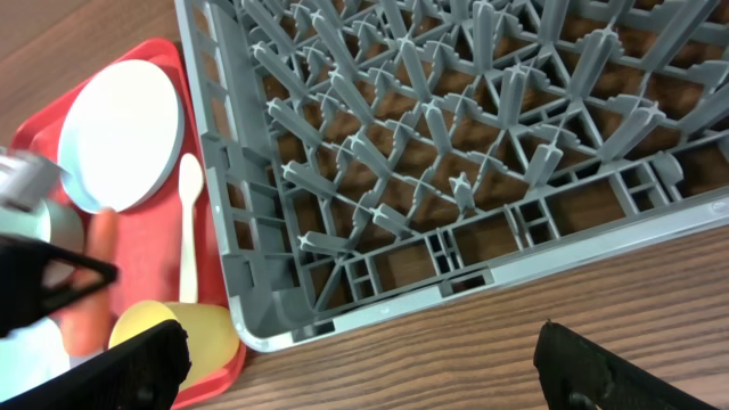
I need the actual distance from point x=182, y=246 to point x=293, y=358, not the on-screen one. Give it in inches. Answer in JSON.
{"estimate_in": 6.3}

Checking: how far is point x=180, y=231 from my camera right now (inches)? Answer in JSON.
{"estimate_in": 15.4}

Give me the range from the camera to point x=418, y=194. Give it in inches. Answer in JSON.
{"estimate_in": 11.5}

